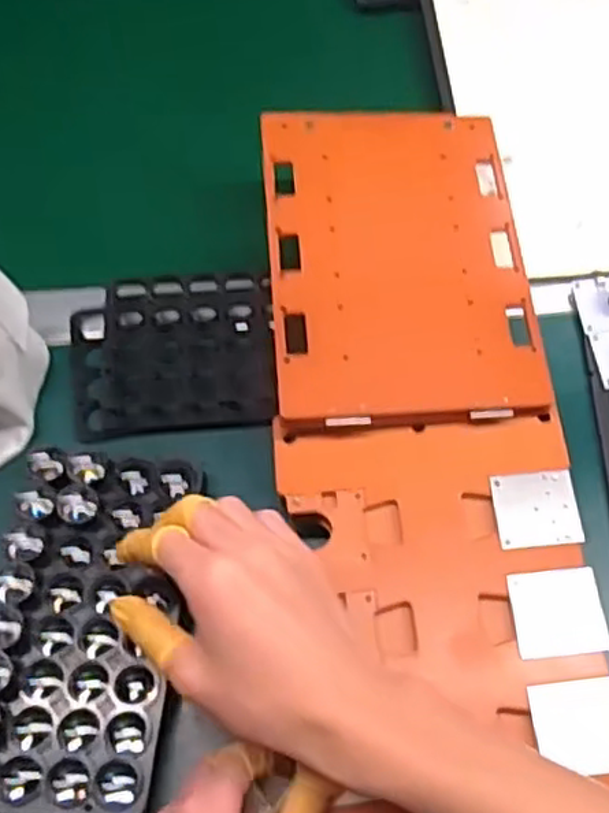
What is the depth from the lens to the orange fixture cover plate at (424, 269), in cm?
52.1
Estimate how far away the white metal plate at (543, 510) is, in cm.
47.0
